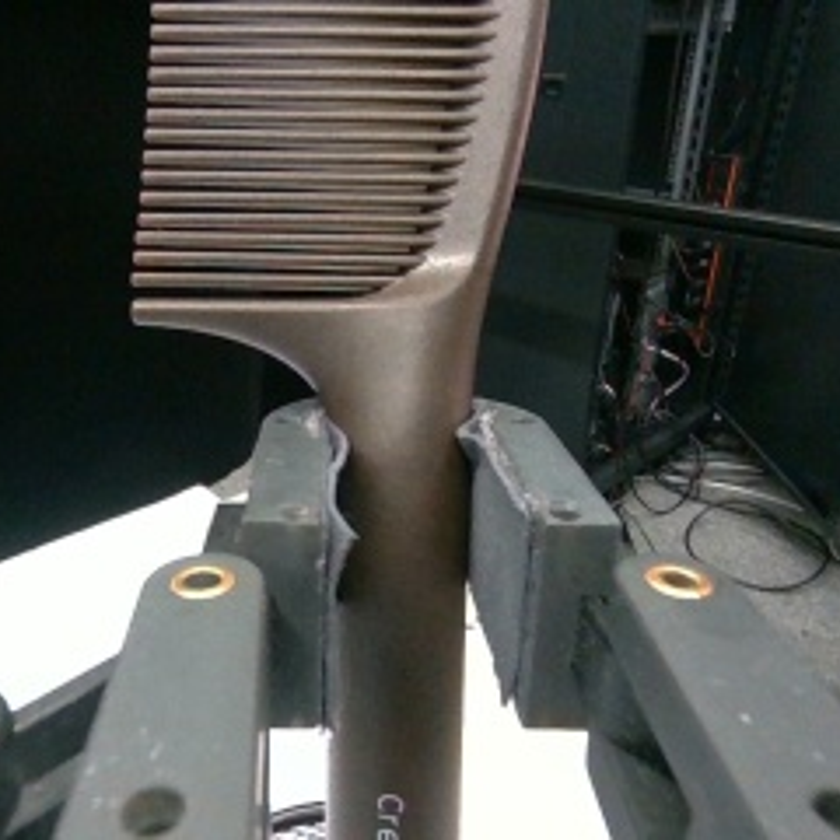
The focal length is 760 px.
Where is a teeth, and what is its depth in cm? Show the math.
Location: (313, 96)
Endpoints: (148, 140), (463, 149)
Size in the image = √((463 − 148)² + (149 − 140)²) = 315 px
Physical size ≈ 3.9 cm
Depth = focal length × physical size ÷ size in the image = 760 × 3.9 ÷ 315 = 9.4 cm
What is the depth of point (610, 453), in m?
1.720
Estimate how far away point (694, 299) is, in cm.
180.2
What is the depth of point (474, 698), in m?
0.360
